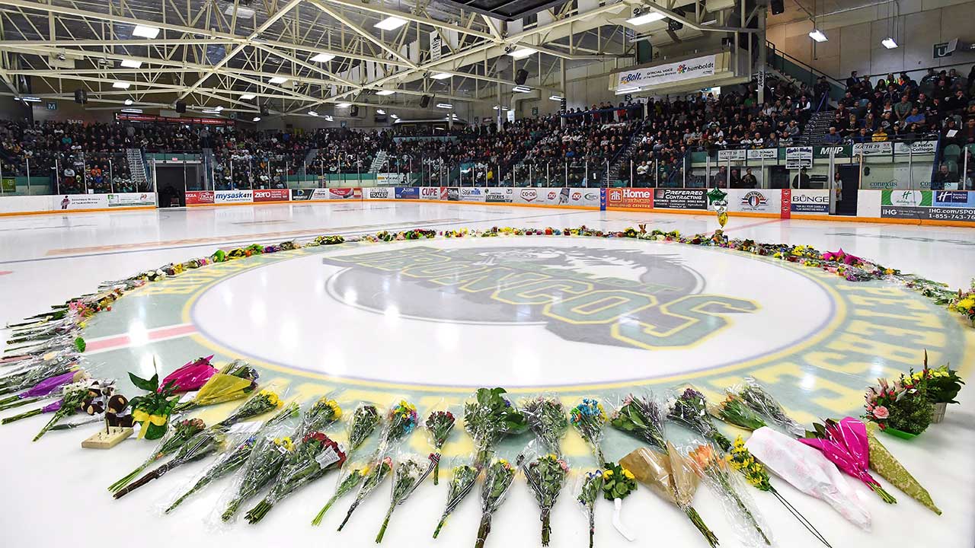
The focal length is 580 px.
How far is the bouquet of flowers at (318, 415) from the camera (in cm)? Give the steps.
Edges: (295, 436), (340, 407)
Real span ≈ 36.9 cm
Span in pixels = sqrt((340 - 295)^2 + (436 - 407)^2) = 54 px
Depth = focal length * real span / span in pixels = 580 * 36.9 / 54 = 396.3 cm
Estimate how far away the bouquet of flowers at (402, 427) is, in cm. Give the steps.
Edges: (381, 441), (417, 414)
Real span ≈ 30.0 cm
Span in pixels = sqrt((417 - 381)^2 + (441 - 414)^2) = 45 px
Depth = focal length * real span / span in pixels = 580 * 30.0 / 45 = 386.7 cm
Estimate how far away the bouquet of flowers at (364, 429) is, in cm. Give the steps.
Edges: (377, 407), (347, 451)
Real span ≈ 35.1 cm
Span in pixels = sqrt((377 - 347)^2 + (451 - 407)^2) = 53 px
Depth = focal length * real span / span in pixels = 580 * 35.1 / 53 = 384.1 cm
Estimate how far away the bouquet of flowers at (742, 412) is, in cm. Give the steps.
Edges: (727, 393), (764, 426)
Real span ≈ 33.2 cm
Span in pixels = sqrt((764 - 727)^2 + (426 - 393)^2) = 50 px
Depth = focal length * real span / span in pixels = 580 * 33.2 / 50 = 385.1 cm
